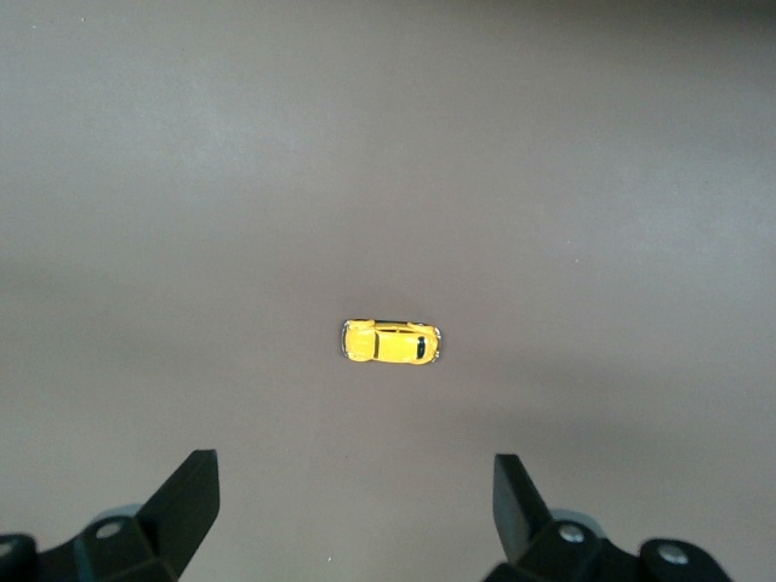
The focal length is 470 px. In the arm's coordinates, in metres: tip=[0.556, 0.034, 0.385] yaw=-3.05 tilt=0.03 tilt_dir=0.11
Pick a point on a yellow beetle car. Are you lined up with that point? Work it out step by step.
Yellow beetle car: at (394, 342)
Spot straight below the gripper: (387, 305)
Offset right in the image ≈ 0.009 m
Offset up in the image ≈ -0.037 m
Image right, in the arm's axes = (cos(yaw), sin(yaw)) = (cos(-3.05), sin(-3.05)) = (-0.996, -0.091)
Image up, in the arm's axes = (-sin(yaw), cos(yaw)) = (0.091, -0.996)
Move = offset right × image right + offset up × image up = 0.009 × (-0.996, -0.091) + (-0.037) × (0.091, -0.996) = (-0.012, 0.036) m
Goal = tip + move = (0.556, 0.034) + (-0.012, 0.036) = (0.544, 0.070) m
Length of the move = √((-0.012)² + 0.036²) = 0.038 m
Lined up (within 0.02 m)? 0.038 ≥ 0.02, so no
